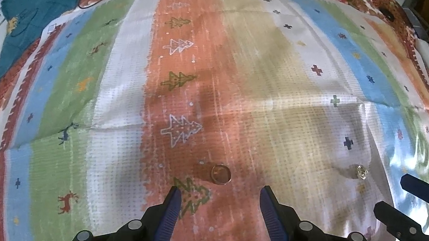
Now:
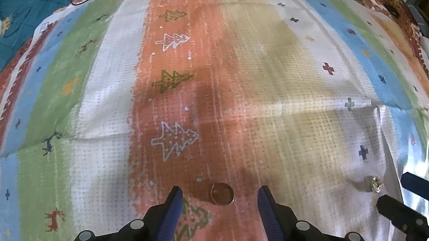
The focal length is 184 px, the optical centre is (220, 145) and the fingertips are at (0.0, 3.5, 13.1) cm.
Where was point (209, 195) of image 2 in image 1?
[210, 175]
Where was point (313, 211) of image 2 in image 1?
[301, 192]
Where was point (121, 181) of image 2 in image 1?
[133, 164]
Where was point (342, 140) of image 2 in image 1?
[327, 131]
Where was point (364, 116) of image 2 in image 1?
[349, 111]
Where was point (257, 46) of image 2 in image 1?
[253, 51]
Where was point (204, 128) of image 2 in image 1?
[206, 120]
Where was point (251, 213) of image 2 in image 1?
[246, 191]
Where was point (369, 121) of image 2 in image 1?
[354, 115]
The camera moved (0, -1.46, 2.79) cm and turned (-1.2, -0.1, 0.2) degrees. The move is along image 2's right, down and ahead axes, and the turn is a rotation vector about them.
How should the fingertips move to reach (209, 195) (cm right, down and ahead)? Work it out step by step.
In image 1: (210, 175)
Lens distortion: small
With the camera's turn undone = (210, 175) rotated by (1.2, 0.1, -0.2) degrees = (210, 171)
Parallax in y = 171 - 195 = -24 px
Pixels from centre = 171 - 145 = 26 px
Depth = (focal length · move down - pixels from centre · move ahead) / parallax = (184 · (-1.46) - 26 · 2.79) / (-24) = (-268.64 - 72.54) / (-24) = -341.18 / (-24) = 14.2 cm
Right of the camera = (x - centre x) · depth / focal length = (209 - 220) · 14.2 / 184 = -0.8 cm
Down from the camera = (y - centre y) · depth / focal length = (195 - 145) · 14.2 / 184 = 3.9 cm
From the fingertips = (right, down, depth) - fingertips = (-0.8, 3.9, 14.2) - (0.0, 3.5, 13.1) = (-0.8, 0.4, 1.1) cm
Is that point where the fingertips would close? maybe
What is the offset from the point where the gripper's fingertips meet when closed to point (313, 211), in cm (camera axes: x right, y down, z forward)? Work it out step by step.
In image 1: (301, 192)
Lens distortion: too large to triangulate
Depth ≈ 13.7 cm
Right of the camera ≈ 8.1 cm
Down from the camera ≈ 5.7 cm
From the fingertips = (right, down, depth) - fingertips = (8.1, 5.7, 13.7) - (0.0, 3.5, 13.1) = (8.1, 2.2, 0.6) cm
Is that point where the fingertips would close? no
